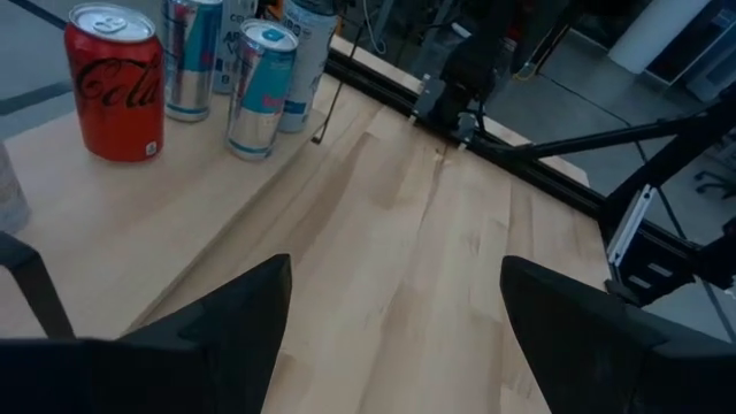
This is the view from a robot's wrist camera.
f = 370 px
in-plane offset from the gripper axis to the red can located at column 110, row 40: left by 20 cm, then up by 8 cm
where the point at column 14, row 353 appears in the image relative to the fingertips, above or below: below
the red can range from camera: 27 cm
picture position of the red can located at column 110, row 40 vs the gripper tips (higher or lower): higher
